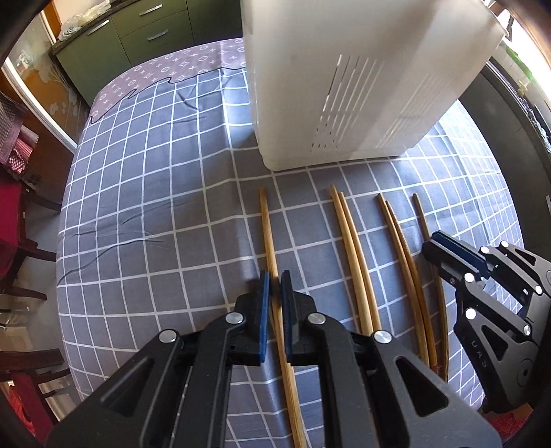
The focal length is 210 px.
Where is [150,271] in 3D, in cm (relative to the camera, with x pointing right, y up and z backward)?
(-8.6, -3.2, -12.8)

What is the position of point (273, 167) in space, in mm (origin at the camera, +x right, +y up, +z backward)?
(0, 41, -144)

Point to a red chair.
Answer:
[9,214]

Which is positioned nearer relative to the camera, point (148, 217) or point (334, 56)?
point (334, 56)

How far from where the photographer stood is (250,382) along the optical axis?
4.31 inches

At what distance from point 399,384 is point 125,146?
0.25 metres

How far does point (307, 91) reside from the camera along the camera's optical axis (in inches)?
3.17

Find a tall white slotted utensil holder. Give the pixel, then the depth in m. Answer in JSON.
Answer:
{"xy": [358, 78], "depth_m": 0.074}

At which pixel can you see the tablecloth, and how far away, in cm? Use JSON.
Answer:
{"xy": [145, 192], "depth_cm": 14.4}

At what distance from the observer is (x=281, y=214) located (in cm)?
14.2

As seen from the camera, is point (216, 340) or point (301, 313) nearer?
point (216, 340)

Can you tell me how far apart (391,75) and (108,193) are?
219 mm

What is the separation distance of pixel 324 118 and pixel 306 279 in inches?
3.79

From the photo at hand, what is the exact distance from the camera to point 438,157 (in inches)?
6.59

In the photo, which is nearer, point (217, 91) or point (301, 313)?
point (301, 313)

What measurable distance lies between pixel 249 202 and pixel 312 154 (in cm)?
5.4

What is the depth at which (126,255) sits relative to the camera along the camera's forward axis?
13.0cm

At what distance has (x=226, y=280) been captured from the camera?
5.08 inches

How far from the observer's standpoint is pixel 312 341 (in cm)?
7.4

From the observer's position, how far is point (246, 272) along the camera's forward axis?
131 mm
